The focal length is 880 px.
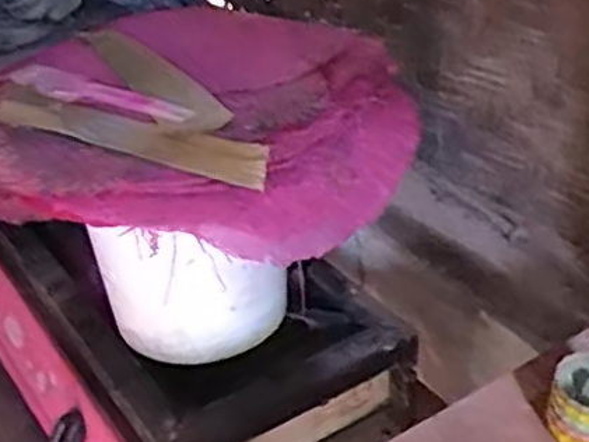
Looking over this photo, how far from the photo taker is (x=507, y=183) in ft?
3.897

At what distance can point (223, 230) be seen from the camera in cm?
68.8

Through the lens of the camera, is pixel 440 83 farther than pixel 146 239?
Yes

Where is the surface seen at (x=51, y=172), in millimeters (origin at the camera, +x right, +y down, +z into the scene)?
(-200, -40, 729)

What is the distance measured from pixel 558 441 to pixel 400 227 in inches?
24.71

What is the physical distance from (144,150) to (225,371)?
11.69 inches

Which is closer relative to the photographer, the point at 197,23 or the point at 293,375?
the point at 293,375

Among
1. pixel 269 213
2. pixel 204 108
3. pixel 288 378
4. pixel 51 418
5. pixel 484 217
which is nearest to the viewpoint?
pixel 269 213

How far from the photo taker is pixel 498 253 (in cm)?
118.7

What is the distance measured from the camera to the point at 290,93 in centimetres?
81.7

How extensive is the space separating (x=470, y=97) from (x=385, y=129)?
0.445 meters

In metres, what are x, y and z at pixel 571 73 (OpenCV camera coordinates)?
(0.334, -0.178, 1.055)

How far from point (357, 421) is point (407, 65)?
57.0 cm

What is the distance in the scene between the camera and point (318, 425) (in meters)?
0.989

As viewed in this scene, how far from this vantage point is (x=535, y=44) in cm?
107.9

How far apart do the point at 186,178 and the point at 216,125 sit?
92 millimetres

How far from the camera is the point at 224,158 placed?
2.371 ft

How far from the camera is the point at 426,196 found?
4.326 ft

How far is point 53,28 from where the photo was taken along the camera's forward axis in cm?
116.7

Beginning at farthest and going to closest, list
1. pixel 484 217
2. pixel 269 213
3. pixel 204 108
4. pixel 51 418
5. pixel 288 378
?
pixel 484 217 → pixel 51 418 → pixel 288 378 → pixel 204 108 → pixel 269 213

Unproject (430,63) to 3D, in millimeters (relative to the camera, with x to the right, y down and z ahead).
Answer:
(203, -235, 1315)

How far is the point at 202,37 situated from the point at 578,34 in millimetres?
444

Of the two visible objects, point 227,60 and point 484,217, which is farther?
point 484,217
